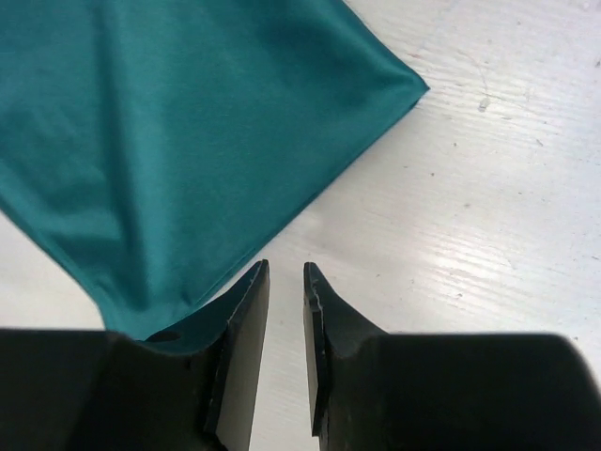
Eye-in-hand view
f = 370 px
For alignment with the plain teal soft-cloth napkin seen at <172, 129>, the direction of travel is left.
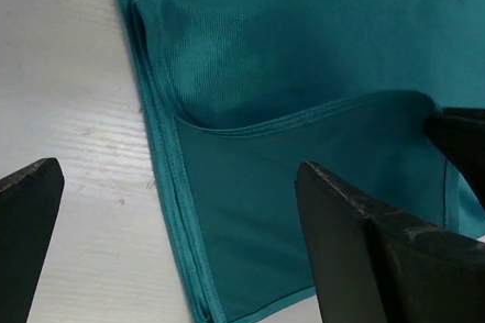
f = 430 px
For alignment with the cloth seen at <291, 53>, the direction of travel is right.
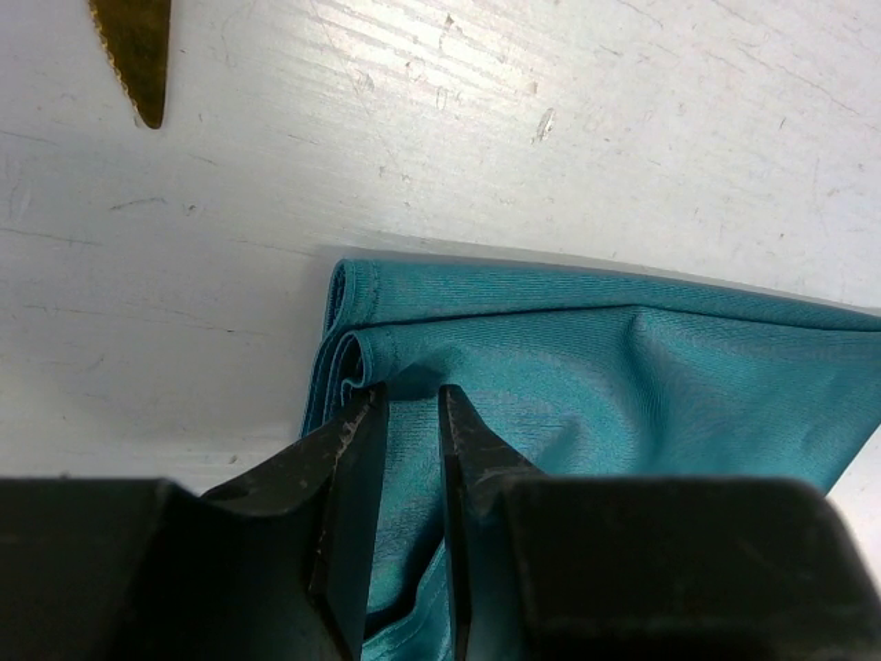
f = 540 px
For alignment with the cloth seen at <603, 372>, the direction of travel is right.
